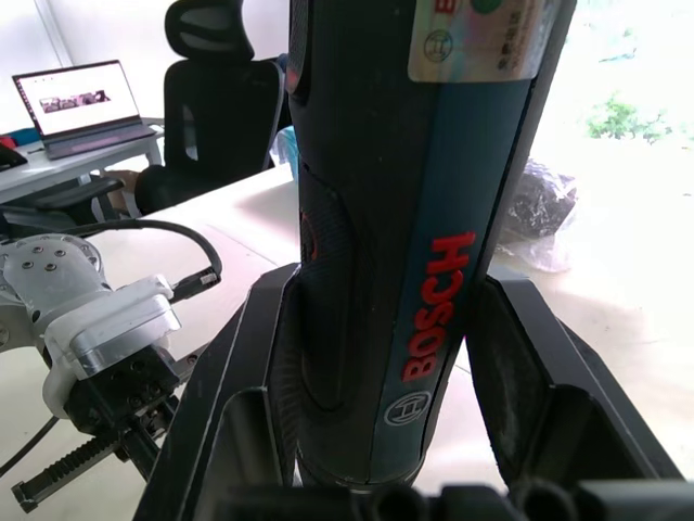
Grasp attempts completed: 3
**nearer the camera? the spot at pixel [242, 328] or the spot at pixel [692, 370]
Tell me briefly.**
The spot at pixel [242, 328], by the look of it.

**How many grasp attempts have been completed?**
3 grasp attempts have been completed.

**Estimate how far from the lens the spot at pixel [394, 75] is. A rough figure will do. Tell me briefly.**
Approximately 0.06 m.

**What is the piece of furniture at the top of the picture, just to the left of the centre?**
A black office chair

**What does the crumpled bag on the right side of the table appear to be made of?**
Clear plastic

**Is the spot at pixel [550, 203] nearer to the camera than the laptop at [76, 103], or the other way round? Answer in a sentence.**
That would be the spot at pixel [550, 203].

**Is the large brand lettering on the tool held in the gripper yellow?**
No, the large brand lettering is red.

